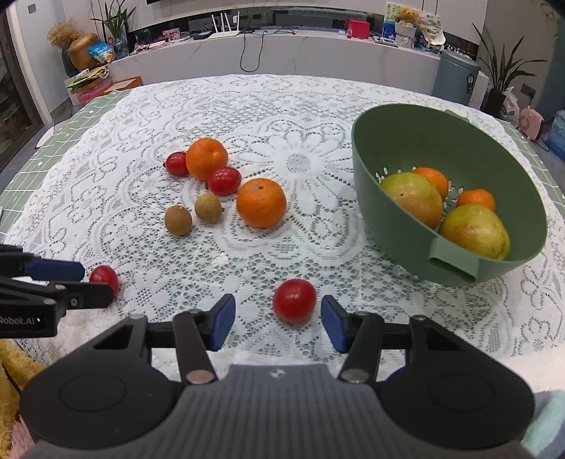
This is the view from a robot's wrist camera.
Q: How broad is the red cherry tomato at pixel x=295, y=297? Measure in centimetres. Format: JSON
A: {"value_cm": 3.0}
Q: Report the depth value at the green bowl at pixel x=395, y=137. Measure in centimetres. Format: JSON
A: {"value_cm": 25.4}
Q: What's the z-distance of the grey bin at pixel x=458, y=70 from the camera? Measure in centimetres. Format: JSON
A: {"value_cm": 99.0}
